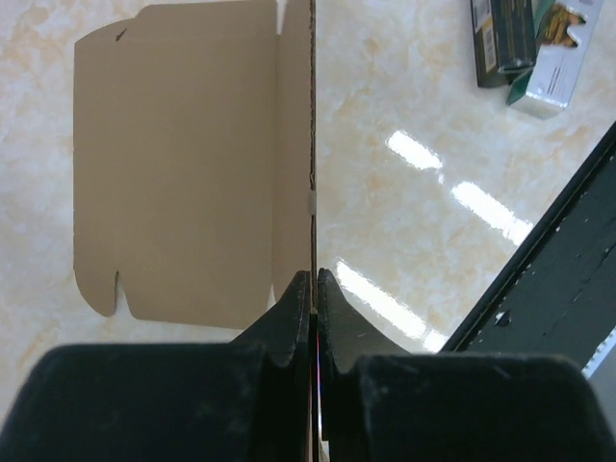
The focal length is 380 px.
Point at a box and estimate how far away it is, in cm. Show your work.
Pixel: (505, 50)
Edges: (475, 44), (534, 39)
Size in pixels = sqrt((534 - 475)**2 + (44 - 39)**2) = 59 px
True size ~ 6.1 cm
Distance = focal length * true size / size in pixels = 380 * 6.1 / 59 = 39.3 cm
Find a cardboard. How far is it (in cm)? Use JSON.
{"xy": [193, 135], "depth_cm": 43.2}
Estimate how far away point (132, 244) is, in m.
0.437
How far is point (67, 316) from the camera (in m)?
0.438
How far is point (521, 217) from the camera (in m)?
0.429
